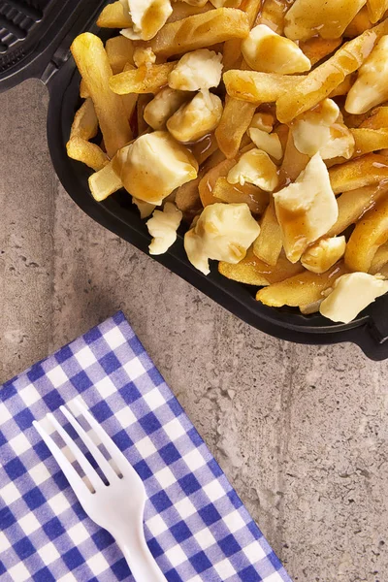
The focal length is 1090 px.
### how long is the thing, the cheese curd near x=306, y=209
4.6 centimeters

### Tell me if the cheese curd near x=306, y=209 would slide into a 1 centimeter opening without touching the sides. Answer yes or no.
No

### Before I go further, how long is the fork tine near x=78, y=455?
4.4 centimeters

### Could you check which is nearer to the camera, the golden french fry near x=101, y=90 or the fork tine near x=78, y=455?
The golden french fry

